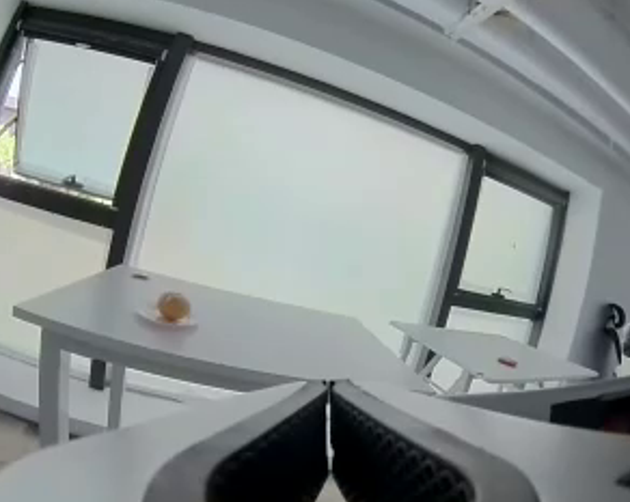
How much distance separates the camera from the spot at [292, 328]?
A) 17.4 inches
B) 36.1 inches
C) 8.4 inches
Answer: B) 36.1 inches
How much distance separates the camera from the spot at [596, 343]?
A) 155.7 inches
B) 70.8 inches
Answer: B) 70.8 inches
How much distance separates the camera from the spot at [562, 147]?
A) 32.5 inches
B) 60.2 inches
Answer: B) 60.2 inches
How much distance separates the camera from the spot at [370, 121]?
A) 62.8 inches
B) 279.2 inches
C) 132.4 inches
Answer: A) 62.8 inches
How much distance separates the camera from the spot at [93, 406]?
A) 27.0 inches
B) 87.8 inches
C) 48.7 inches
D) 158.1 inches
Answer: C) 48.7 inches
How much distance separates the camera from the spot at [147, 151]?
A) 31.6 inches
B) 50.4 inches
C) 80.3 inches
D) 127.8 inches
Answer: B) 50.4 inches
